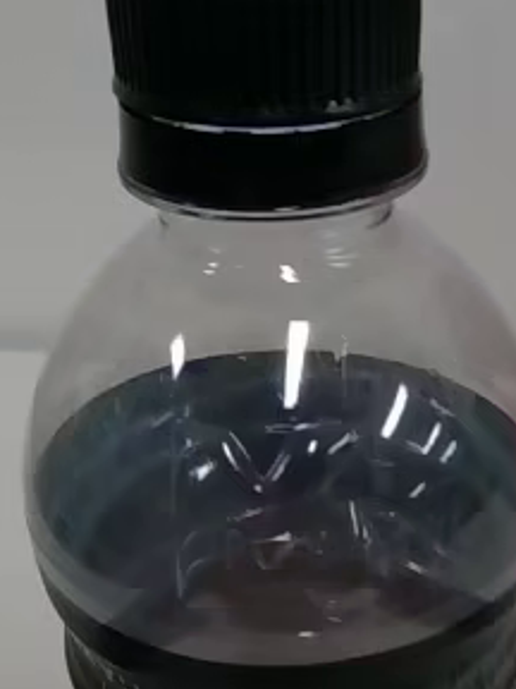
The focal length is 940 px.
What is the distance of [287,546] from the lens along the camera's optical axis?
0.10 metres

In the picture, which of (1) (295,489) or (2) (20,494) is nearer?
(1) (295,489)

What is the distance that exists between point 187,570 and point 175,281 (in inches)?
1.21

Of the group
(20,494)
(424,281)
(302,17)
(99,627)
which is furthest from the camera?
(424,281)

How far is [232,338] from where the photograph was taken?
10.0cm

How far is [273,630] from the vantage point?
3.81 inches

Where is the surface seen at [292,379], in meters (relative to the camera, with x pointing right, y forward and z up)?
(0.004, 0.099, -0.004)

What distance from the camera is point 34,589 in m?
0.29

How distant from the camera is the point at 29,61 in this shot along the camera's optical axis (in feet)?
1.22

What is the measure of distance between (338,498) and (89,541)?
0.03m

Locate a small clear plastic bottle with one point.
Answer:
(287, 537)

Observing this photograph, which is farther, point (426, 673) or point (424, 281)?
point (424, 281)

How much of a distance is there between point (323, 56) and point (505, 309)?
314 millimetres

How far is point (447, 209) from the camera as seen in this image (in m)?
0.37

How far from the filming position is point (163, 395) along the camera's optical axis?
0.339ft

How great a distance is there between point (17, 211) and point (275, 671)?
33.0cm

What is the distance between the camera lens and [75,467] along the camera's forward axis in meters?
0.11

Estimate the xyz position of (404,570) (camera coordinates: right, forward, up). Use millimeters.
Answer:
(16, 98, -24)
